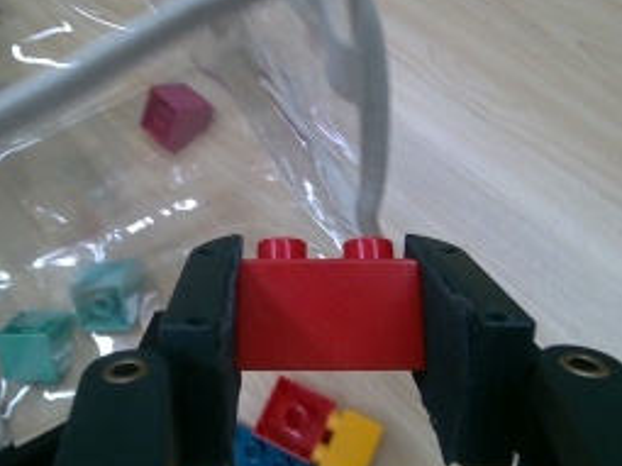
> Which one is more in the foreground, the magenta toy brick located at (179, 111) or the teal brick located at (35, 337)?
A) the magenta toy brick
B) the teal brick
B
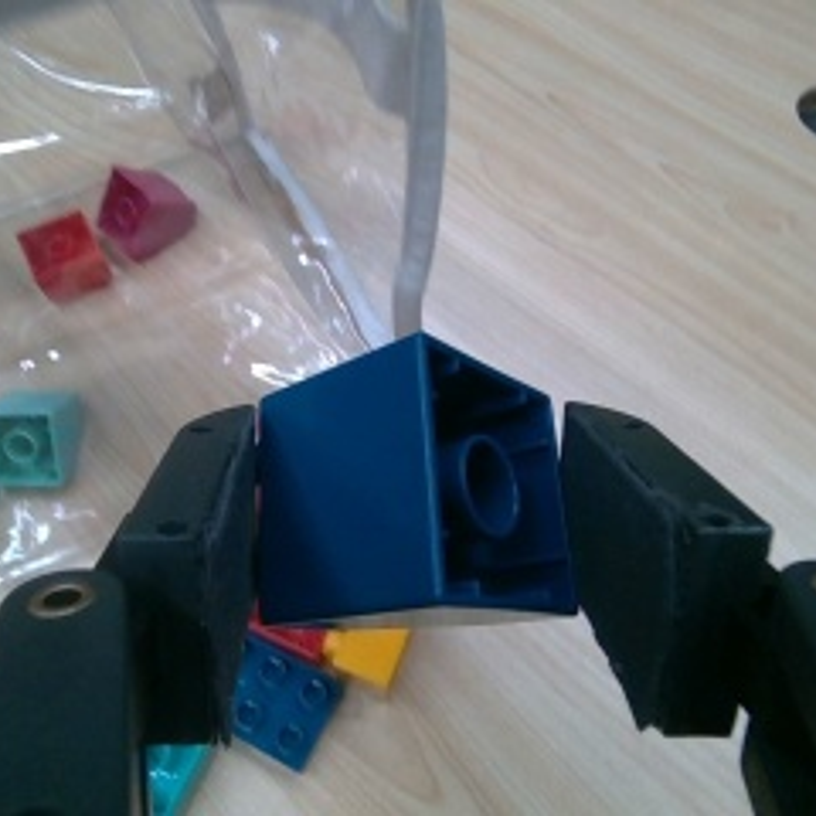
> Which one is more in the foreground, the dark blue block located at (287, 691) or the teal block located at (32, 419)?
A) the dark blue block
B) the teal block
A
